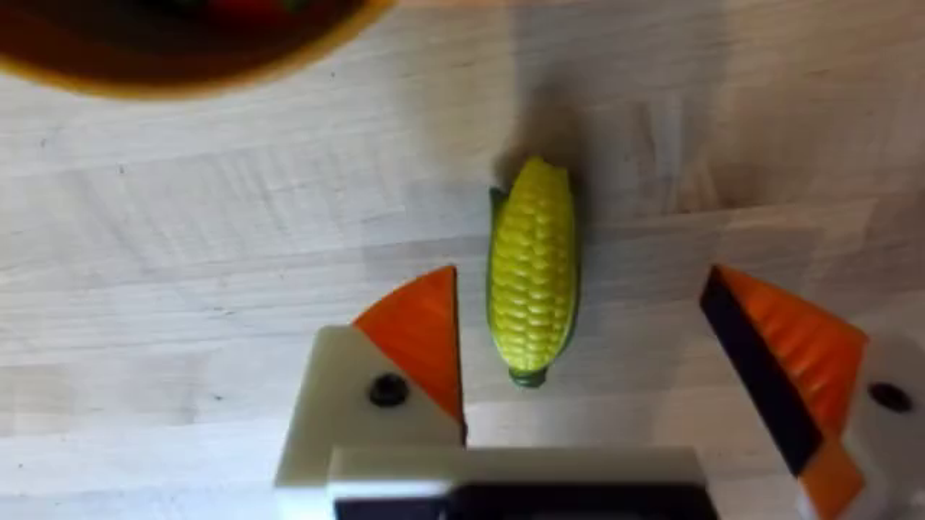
1. How wide do my fingers need to spread to hold the small yellow toy corn vegetable at column 535, row 237? Roughly is fine.
Looks like 3 centimeters.
